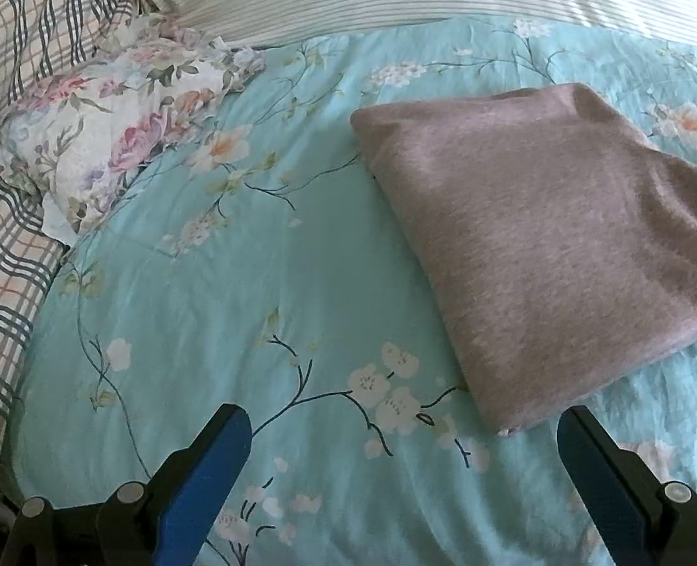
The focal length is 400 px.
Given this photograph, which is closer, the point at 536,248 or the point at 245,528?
the point at 245,528

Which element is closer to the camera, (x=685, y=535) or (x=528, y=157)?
(x=685, y=535)

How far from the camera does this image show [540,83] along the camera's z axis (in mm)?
414

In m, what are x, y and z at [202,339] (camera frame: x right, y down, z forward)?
(-0.111, 0.041, 0.286)

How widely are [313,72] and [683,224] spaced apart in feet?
1.654

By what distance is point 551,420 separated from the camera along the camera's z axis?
0.185 m

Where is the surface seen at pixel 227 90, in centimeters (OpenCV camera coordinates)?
(-19.8, -30.1, 56.1)

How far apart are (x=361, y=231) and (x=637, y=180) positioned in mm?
219

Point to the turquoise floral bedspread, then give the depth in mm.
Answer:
(230, 314), 297 mm

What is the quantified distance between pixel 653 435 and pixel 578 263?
113mm

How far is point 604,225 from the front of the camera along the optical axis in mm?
219

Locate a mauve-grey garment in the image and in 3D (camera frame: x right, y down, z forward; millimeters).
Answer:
(547, 244), at (119, -24, 219)

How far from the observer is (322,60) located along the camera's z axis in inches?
21.31

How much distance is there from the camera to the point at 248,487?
0.205 m

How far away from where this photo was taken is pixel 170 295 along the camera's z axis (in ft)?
1.071

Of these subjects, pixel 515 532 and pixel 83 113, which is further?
pixel 83 113

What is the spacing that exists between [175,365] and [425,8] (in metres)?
0.612

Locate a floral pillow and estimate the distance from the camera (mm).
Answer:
(113, 133), 454 mm

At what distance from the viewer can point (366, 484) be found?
19.3 cm

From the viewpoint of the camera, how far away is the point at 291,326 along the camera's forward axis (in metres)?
0.275
